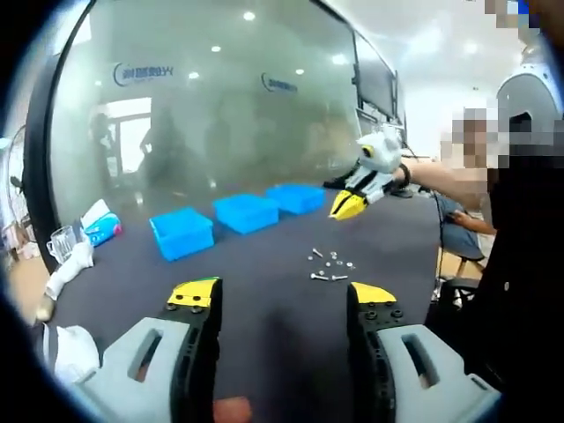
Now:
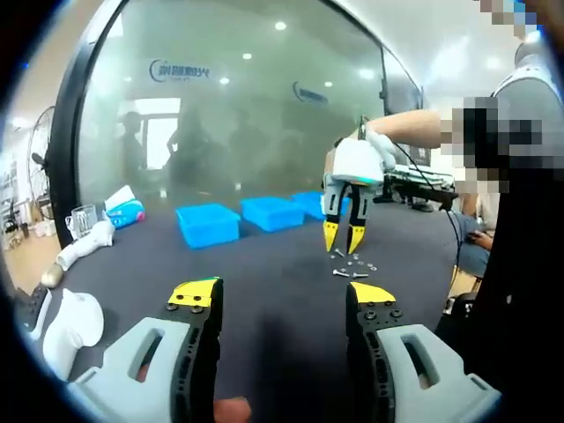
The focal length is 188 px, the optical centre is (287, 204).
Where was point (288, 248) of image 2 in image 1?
[264, 252]
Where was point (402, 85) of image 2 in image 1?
[375, 70]
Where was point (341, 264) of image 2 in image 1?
[319, 266]
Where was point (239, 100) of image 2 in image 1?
[206, 97]
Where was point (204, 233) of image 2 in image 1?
[178, 243]
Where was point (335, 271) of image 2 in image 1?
[313, 275]
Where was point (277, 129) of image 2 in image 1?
[246, 123]
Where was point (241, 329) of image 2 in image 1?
[224, 346]
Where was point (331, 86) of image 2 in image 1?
[302, 74]
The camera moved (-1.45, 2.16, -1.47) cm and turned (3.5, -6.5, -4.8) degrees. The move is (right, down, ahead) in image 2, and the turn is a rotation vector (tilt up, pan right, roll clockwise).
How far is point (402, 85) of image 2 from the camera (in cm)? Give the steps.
In image 1: (375, 70)
Lens distortion: too large to triangulate
Depth ≈ 71.8 cm
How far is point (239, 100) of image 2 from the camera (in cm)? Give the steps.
In image 1: (206, 97)
Lens distortion: too large to triangulate
Depth ≈ 63.7 cm
